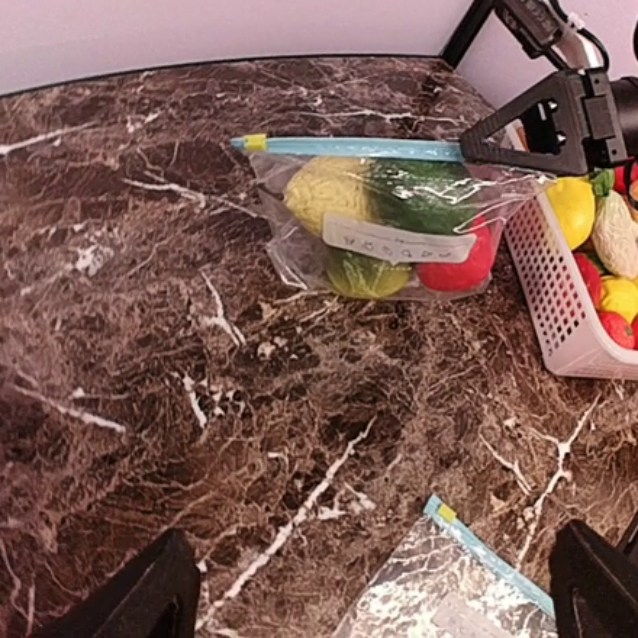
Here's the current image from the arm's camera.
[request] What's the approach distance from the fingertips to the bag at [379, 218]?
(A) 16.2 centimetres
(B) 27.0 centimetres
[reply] B
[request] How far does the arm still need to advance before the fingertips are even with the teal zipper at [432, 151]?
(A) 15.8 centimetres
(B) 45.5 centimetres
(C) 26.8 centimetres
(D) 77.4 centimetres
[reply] C
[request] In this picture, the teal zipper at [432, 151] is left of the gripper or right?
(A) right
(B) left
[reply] A
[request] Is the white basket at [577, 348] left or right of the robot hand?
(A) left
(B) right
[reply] B
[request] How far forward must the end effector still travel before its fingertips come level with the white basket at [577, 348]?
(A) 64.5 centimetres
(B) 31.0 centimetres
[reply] B
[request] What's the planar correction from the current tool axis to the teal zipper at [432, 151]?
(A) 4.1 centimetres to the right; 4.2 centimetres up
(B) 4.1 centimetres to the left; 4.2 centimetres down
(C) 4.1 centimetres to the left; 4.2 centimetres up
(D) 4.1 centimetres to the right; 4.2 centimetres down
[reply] A
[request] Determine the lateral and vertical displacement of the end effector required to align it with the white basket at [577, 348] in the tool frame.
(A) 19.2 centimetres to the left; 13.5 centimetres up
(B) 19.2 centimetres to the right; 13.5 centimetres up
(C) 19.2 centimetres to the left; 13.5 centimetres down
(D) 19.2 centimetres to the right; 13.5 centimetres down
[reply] D
